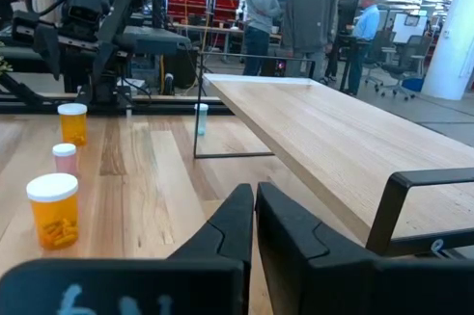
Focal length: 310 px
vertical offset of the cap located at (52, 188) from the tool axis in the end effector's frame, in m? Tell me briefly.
Move the gripper 0.090 m down.
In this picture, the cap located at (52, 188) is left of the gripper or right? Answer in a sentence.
Relative to my fingers, the cap located at (52, 188) is on my left.
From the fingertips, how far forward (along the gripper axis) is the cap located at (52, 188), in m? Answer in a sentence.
Moving straight along its axis, the tool tip reaches the level of the cap located at (52, 188) after 0.169 m.
